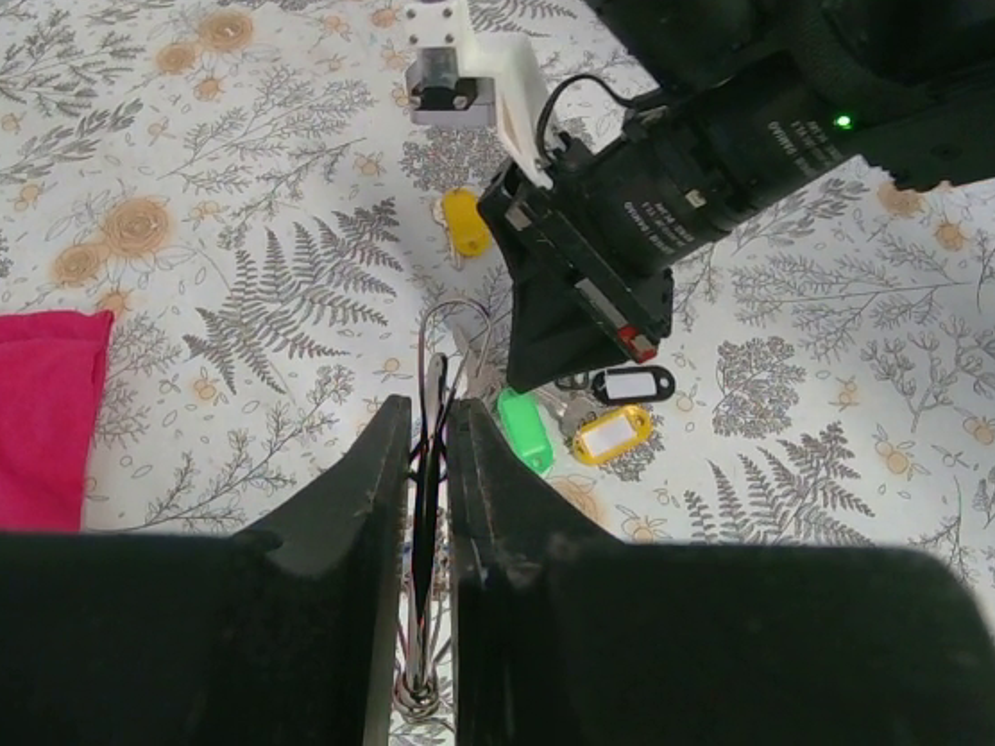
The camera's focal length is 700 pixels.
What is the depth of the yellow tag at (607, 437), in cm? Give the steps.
Real size ≈ 5.0 cm
Edge pixels: (574, 454), (650, 416)
Size in pixels = √((650 - 574)² + (454 - 416)²) = 85 px
Depth = focal length · real size / size in pixels = 700 · 5.0 / 85 = 41.2 cm
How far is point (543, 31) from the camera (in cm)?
51.4
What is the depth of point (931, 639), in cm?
3.1
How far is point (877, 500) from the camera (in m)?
0.38
